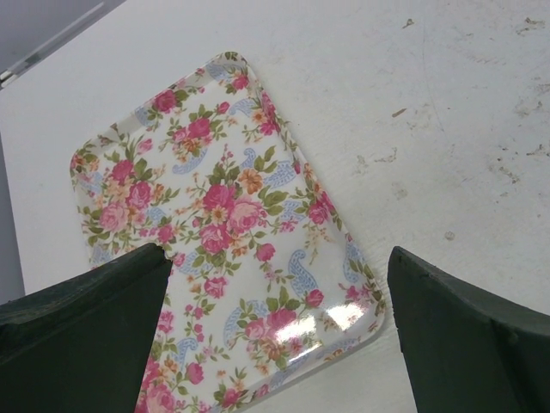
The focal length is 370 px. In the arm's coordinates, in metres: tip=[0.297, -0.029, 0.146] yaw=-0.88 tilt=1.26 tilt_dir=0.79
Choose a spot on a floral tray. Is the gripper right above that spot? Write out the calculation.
Floral tray: pixel (193, 180)
Where the gripper would land: (336, 298)
Offset right in the picture: about -0.128 m
Offset up in the picture: about 0.111 m
Picture right, in the arm's axes = (cos(yaw), sin(yaw)) = (cos(-0.88), sin(-0.88)) = (0.637, -0.771)
Picture up, in the arm's axes = (-sin(yaw), cos(yaw)) = (0.771, 0.637)
Move = offset right * picture right + offset up * picture up = -0.128 * (0.637, -0.771) + 0.111 * (0.771, 0.637) = (0.004, 0.169) m
New position = tip + move = (0.297, -0.029) + (0.004, 0.169) = (0.301, 0.140) m
Distance to move = sqrt(0.004^2 + 0.169^2) = 0.169 m
Lined up (within 0.02 m)? 0.169 >= 0.02, so no
